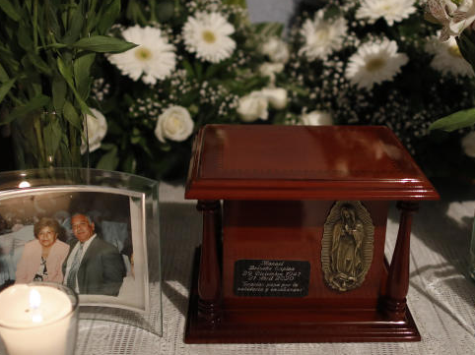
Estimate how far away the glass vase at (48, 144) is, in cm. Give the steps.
Edges: (11, 137), (87, 137)
Physical size: about 10.7 cm
Apparent size = 87 - 11 = 76 px
Focal length: about 610 px
Distance = focal length * physical size / apparent size = 610 * 10.7 / 76 = 85.9 cm
